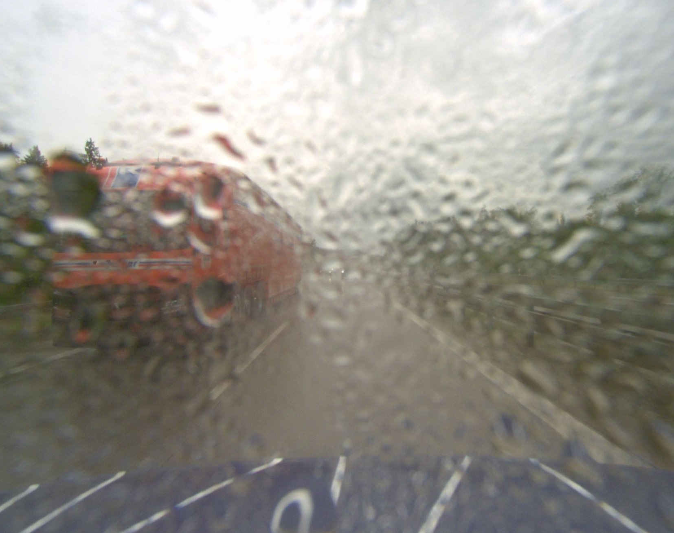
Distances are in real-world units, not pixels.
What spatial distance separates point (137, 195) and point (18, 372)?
361 centimetres

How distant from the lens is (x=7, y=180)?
13.1m

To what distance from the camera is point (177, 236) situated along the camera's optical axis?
288 inches

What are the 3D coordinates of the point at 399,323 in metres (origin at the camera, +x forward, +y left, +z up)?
(10.16, -1.70, -1.56)

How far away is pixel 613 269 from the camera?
26.5m

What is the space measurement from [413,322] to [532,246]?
34226mm

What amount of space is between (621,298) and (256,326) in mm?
16967

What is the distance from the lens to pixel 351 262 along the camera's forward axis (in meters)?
50.7

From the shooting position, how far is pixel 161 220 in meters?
8.21

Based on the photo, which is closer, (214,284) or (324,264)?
(324,264)

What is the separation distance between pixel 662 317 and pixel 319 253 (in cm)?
1338

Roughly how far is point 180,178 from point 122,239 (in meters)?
2.12

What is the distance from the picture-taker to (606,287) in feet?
81.7

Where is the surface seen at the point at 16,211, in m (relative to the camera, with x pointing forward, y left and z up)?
(13.30, 11.33, 1.94)

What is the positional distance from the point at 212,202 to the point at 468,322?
756 centimetres

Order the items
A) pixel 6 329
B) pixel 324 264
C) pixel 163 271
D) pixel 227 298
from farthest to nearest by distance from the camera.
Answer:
pixel 6 329 → pixel 227 298 → pixel 163 271 → pixel 324 264

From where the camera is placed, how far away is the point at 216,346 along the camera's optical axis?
24.9ft

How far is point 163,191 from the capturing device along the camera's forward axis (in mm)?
6539

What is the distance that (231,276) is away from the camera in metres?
8.62

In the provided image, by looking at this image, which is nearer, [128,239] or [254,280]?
[128,239]

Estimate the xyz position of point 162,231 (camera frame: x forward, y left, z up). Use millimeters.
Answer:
(8315, 3888, 762)

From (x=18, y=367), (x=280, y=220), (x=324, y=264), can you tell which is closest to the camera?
(x=324, y=264)

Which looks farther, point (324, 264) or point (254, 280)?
point (254, 280)
